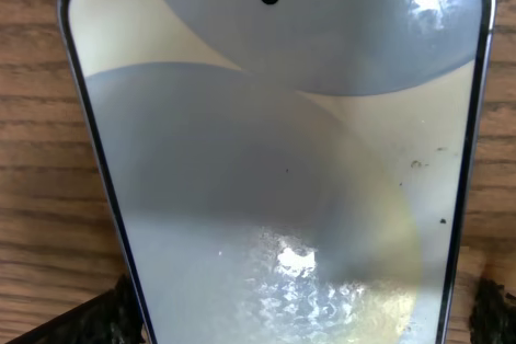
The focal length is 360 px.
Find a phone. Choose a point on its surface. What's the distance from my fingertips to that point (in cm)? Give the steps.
Where the fingertips would meet: at (308, 304), depth ≈ 9.5 cm
Phone: at (281, 94), depth ≈ 6.8 cm
Ahead = object depth - fingertip depth = 6.8 - 9.5 = -2.7 cm
Right of the fingertips ≈ -0.5 cm
Down from the fingertips ≈ -5.0 cm
Straight-line distance = √(ahead² + right² + down²) = √((-2.7)² + (-0.5)² + (-5.0)²) = 5.7 cm
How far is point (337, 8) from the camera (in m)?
0.062
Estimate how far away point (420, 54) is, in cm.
6.5
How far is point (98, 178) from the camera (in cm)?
8.3
